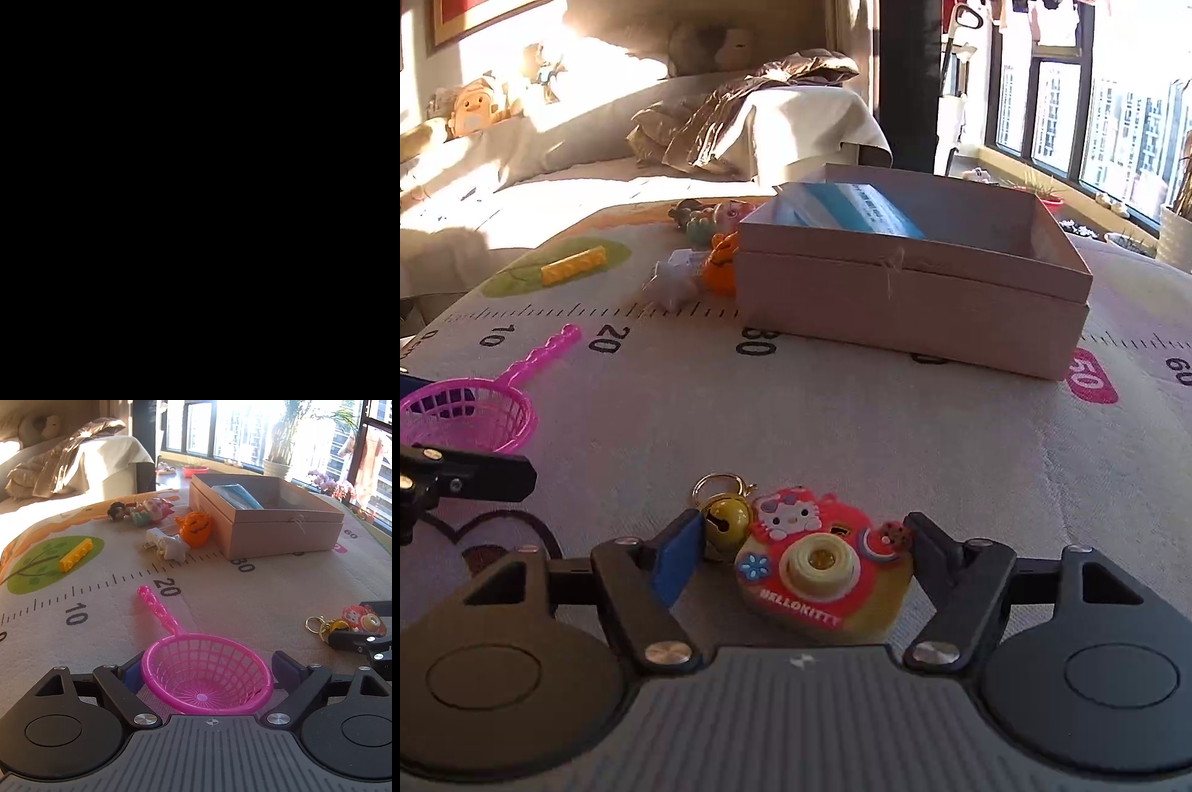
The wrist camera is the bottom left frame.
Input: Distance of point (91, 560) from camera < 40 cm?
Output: Yes.
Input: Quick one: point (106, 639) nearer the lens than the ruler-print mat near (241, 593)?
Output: Yes.
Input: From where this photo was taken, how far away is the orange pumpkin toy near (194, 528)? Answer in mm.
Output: It's about 286 mm away.
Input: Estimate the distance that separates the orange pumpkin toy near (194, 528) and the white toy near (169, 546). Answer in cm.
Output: ~4.8 cm
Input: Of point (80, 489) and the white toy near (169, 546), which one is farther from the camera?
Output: Point (80, 489) is deeper.
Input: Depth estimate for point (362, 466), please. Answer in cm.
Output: 138.2 cm, roughly.
